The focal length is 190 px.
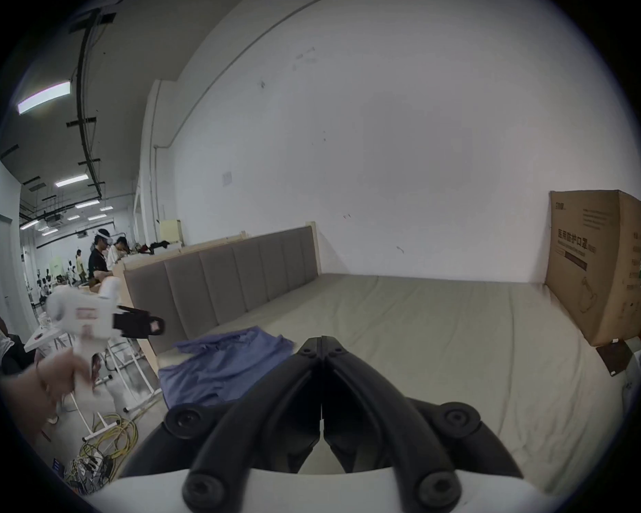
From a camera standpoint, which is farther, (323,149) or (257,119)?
(257,119)

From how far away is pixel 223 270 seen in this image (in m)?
0.803

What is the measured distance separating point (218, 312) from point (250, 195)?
4.246 feet

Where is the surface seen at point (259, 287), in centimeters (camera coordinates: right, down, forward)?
(-31.4, 16.1, 96.8)

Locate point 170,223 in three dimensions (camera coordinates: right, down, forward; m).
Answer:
(-2.905, -0.656, 3.008)

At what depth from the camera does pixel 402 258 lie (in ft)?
3.543

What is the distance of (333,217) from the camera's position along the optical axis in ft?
4.206

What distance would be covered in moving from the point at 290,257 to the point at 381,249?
1.811ft

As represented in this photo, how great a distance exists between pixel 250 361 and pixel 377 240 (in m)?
0.941

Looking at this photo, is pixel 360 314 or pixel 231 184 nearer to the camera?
pixel 360 314

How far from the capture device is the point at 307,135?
1.232 metres

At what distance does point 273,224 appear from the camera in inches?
64.06

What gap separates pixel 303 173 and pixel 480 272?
4.296 feet

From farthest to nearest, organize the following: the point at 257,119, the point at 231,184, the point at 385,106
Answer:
the point at 231,184 → the point at 257,119 → the point at 385,106

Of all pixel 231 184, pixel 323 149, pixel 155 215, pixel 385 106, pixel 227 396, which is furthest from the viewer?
pixel 155 215

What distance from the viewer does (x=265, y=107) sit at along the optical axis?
138.1 cm

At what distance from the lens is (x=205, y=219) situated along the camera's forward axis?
245.4 cm

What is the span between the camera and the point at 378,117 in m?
0.936

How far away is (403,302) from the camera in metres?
0.788

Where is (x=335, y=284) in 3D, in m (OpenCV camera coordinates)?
(0.086, 0.166, 1.125)

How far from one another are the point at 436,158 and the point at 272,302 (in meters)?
1.168

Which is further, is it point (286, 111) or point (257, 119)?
point (257, 119)

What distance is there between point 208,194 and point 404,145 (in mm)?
2384
